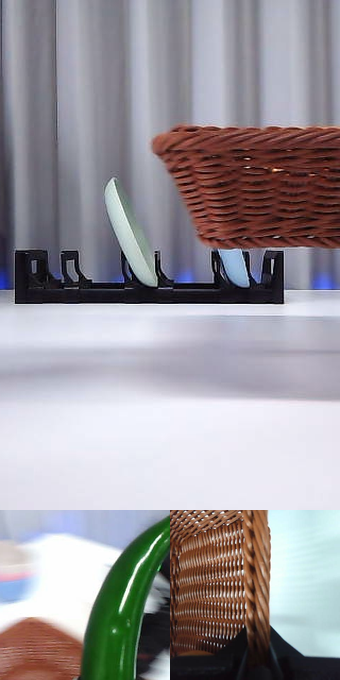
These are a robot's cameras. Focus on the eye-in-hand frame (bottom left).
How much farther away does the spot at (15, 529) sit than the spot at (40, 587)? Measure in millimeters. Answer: It's 182 mm deeper.
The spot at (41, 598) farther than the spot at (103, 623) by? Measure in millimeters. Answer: Estimated 675 mm.
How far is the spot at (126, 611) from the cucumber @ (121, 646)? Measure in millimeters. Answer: approx 13 mm
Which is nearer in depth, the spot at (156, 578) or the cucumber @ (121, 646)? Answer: The cucumber @ (121, 646) is closer.
